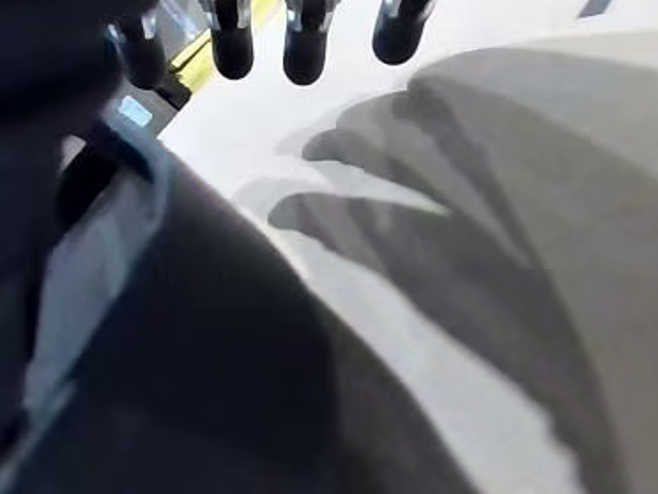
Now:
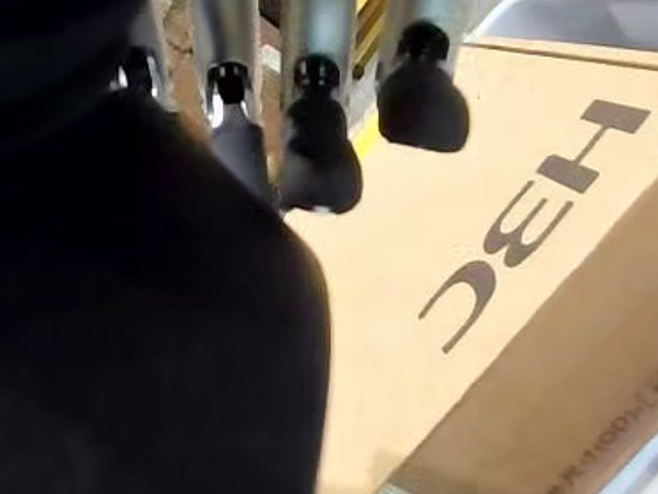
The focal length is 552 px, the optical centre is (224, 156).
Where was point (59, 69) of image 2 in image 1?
on the gripper
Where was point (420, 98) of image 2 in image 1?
moved
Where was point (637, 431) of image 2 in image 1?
out of view
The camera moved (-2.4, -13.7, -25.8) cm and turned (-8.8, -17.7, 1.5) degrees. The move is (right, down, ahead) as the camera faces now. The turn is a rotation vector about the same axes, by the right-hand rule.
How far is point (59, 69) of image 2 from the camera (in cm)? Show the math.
In image 1: it moves with the camera, so can't triangulate
Depth by eye ≈ 6.8 cm
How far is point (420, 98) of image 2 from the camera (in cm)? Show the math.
In image 1: it moved, so can't triangulate
Depth by eye ≈ 11.8 cm
